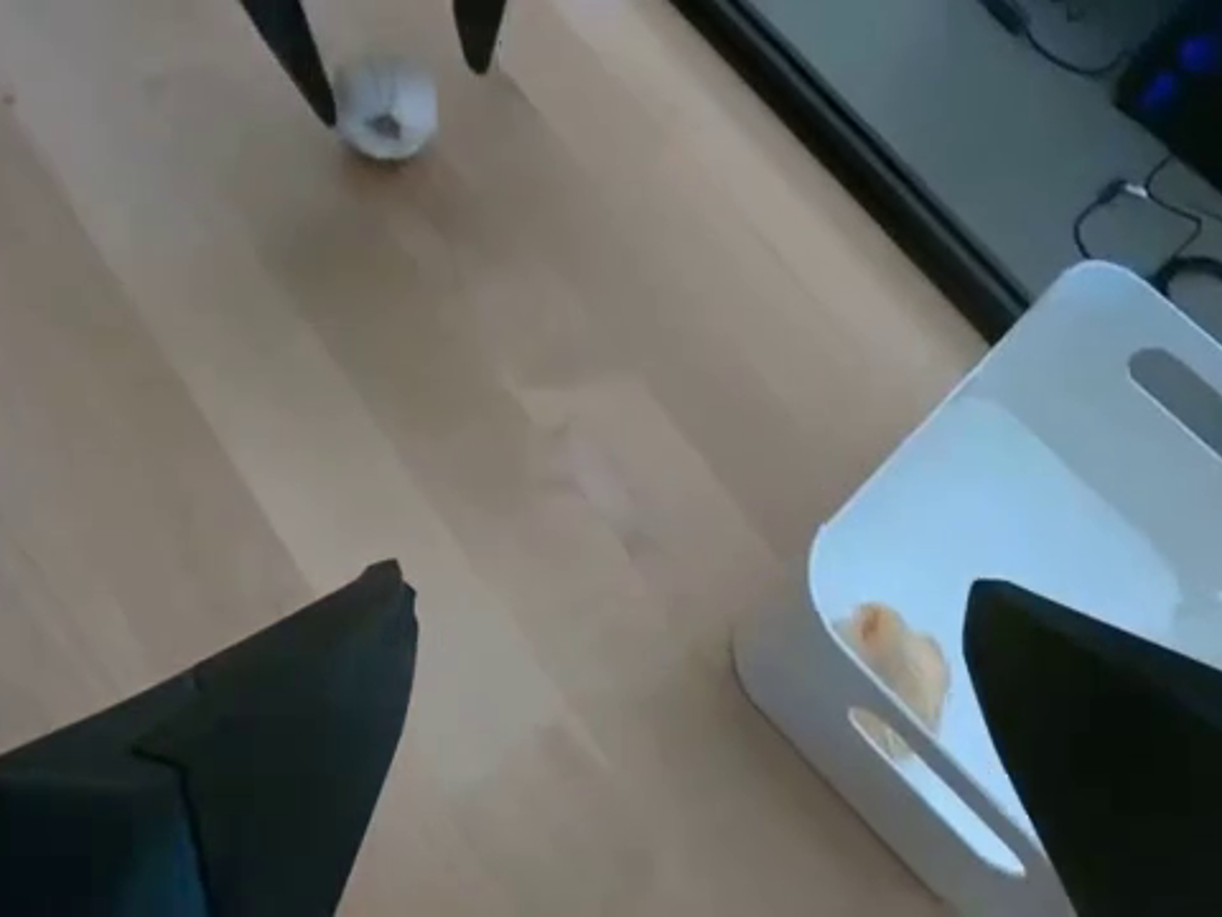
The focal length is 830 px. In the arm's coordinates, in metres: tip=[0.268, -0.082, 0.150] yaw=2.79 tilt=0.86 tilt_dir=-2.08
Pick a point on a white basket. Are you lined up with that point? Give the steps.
White basket: at (1055, 487)
Where the gripper would land, going straight down: (566, 771)
Error right in the picture ≈ 0.200 m
Error up in the picture ≈ 0.116 m
Picture right, in the arm's axes = (cos(yaw), sin(yaw)) = (cos(2.79), sin(2.79)) = (-0.939, 0.344)
Picture up, in the arm's axes = (-sin(yaw), cos(yaw)) = (-0.344, -0.939)
Move = error right * picture right + error up * picture up = 0.200 * (-0.939, 0.344) + 0.116 * (-0.344, -0.939) = (-0.228, -0.040) m
Target = tip + move = (0.268, -0.082) + (-0.228, -0.040) = (0.040, -0.122) m
Distance to move = sqrt((-0.228)^2 + (-0.040)^2) = 0.231 m
Lined up (within 0.02 m)? 0.231 >= 0.02, so no
